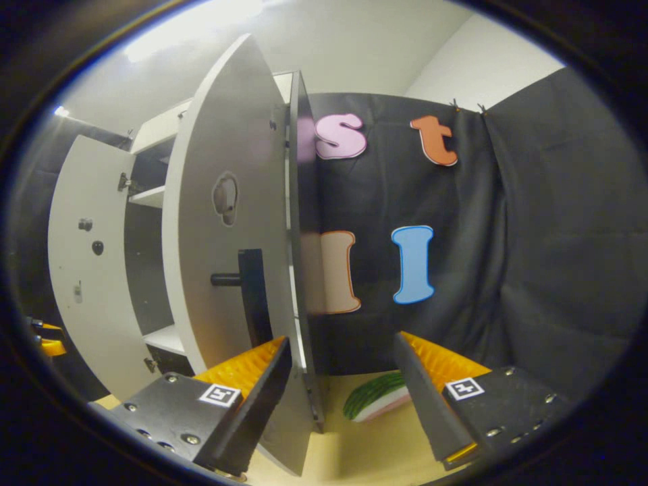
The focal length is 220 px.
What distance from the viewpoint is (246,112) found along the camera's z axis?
0.189m

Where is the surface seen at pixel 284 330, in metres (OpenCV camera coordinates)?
(-0.059, 0.145, 0.291)

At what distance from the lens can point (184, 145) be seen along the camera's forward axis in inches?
4.13

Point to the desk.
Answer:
[368,451]

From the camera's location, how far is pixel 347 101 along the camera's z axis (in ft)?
2.399

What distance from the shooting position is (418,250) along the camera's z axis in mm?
700

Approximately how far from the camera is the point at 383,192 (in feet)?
2.322

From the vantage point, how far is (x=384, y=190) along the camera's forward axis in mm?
708

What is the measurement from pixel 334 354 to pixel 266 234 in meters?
0.688

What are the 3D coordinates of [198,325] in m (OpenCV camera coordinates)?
(-0.078, 0.056, 0.109)

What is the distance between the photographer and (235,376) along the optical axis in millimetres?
86

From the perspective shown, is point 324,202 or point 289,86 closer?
point 289,86

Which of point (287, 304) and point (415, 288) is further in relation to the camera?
point (415, 288)

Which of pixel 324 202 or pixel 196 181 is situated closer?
pixel 196 181

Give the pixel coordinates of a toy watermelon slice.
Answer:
(374, 397)

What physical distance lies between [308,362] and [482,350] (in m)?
0.870

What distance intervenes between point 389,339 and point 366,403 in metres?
0.310

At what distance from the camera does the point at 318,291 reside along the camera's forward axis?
535 mm

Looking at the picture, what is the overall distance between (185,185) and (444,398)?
186 millimetres
